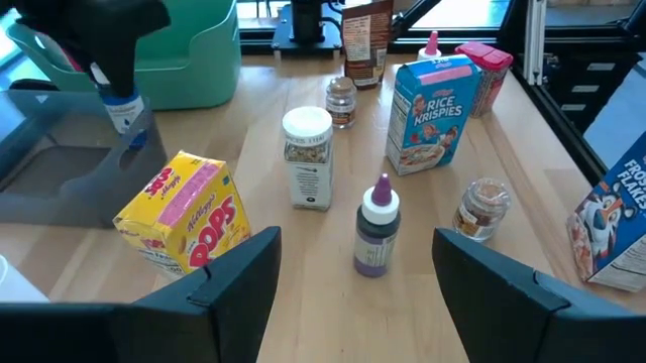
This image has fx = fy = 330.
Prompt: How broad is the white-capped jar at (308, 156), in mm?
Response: About 45 mm

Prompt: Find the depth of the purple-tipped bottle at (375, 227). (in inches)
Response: About 10.0 in

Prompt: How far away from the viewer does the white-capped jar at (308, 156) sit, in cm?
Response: About 30.1 cm

